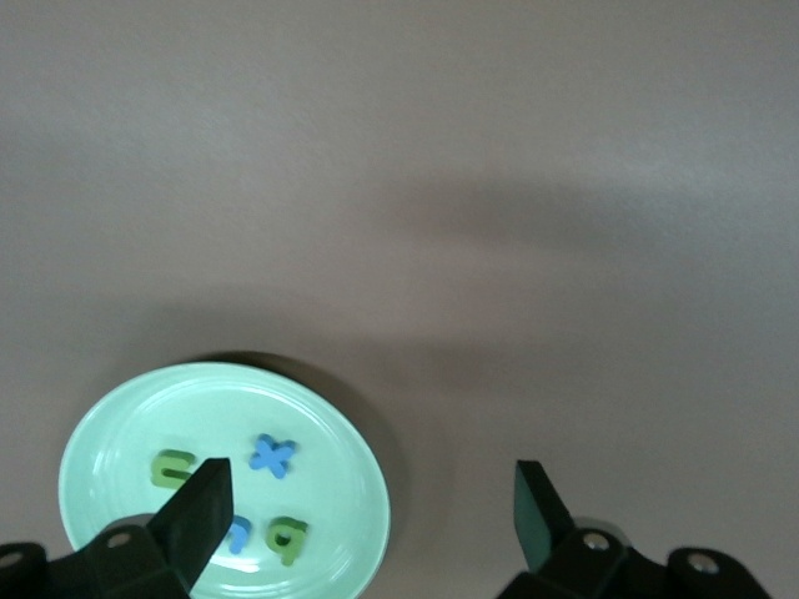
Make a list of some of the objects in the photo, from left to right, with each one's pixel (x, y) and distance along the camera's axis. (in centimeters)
1. green letter: [170, 467], 30.2 cm
2. blue letter x: [269, 453], 30.0 cm
3. green letter: [285, 535], 32.5 cm
4. mint green plate: [333, 483], 31.5 cm

